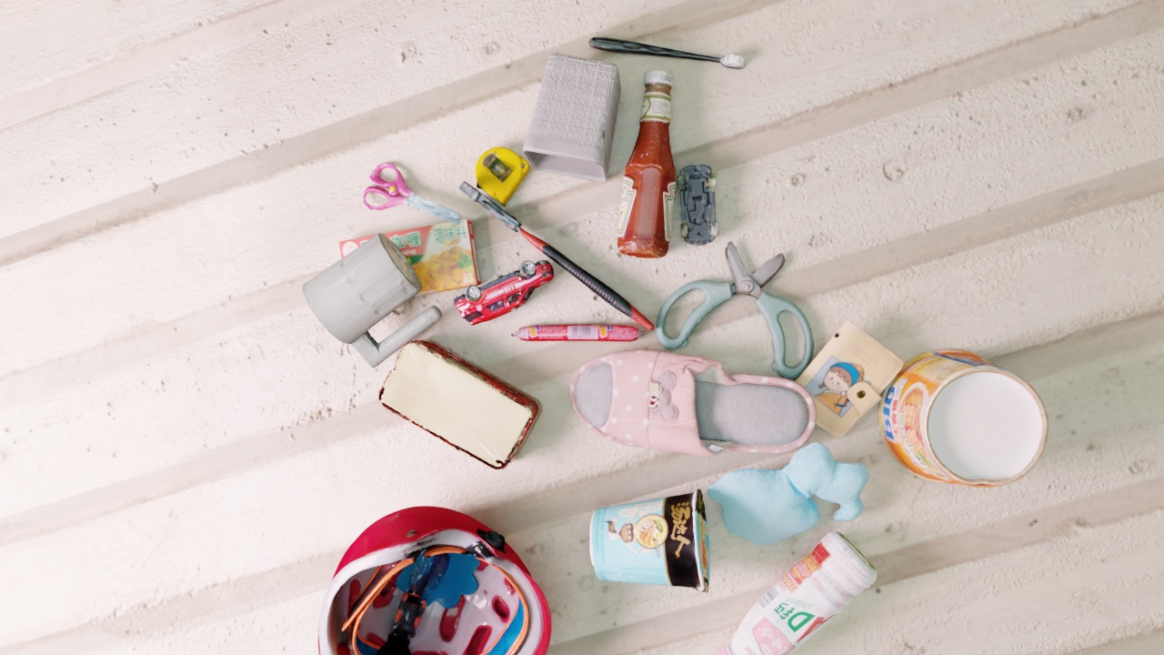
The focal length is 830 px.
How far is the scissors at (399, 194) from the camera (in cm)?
96.9
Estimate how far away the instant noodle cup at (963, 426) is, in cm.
87.2
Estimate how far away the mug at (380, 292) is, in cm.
93.2
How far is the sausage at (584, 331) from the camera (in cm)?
96.0
